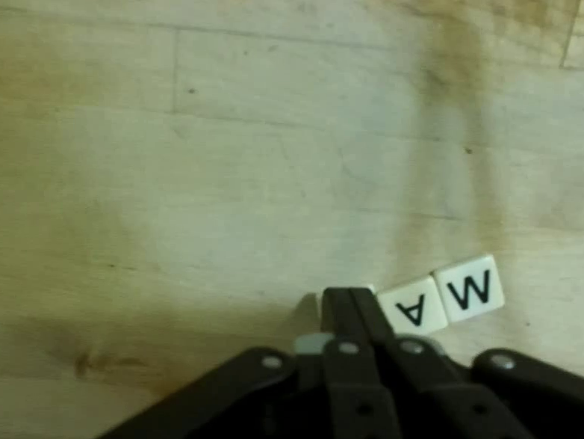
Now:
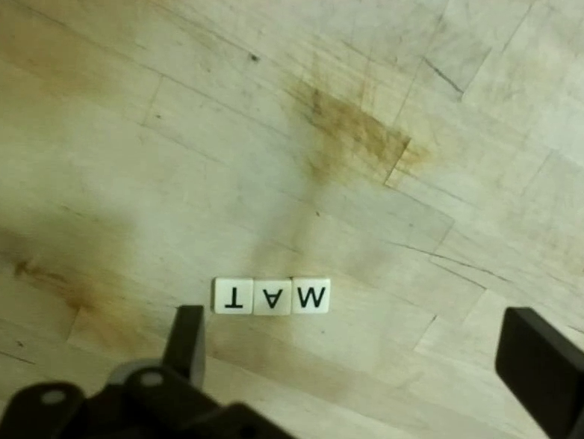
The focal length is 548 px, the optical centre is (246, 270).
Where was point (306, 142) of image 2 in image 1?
[419, 47]
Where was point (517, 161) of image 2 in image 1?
out of view
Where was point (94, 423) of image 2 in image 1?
on the gripper
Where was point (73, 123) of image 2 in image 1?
[81, 145]
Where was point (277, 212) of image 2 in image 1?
[406, 169]
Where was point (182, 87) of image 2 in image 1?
[211, 34]
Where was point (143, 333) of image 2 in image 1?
hidden
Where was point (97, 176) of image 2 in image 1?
[137, 208]
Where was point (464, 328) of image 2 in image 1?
out of view
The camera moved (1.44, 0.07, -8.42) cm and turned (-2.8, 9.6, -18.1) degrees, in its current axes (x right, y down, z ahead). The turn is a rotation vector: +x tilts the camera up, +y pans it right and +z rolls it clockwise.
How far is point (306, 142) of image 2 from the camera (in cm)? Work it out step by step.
Match in image 1: (419, 47)
Lens distortion: small
With the camera's turn undone = (419, 47) rotated by (2.8, -9.6, 18.1) degrees = (388, 76)
Parallax in x = 388 - 306 = 82 px
Pixels from centre = 388 - 246 = 142 px
Depth = (focal length * move right - pixels from centre * move ahead) / parallax = (548 * 1.44 - 142 * (-8.42)) / 82 = (789.12 - (-1195.64)) / 82 = 1984.76 / 82 = 24.2 cm
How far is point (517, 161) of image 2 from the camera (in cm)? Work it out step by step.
Match in image 1: out of view, so can't triangulate
Estimated depth ≈ 25.1 cm
